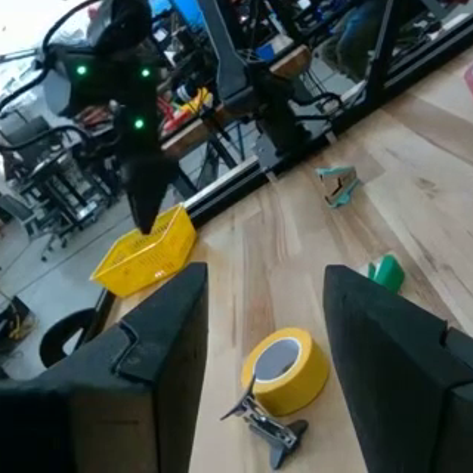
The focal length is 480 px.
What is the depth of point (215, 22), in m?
0.697
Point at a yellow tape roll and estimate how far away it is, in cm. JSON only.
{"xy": [287, 359], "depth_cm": 35.0}
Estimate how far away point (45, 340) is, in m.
0.672
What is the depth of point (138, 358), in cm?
6.5
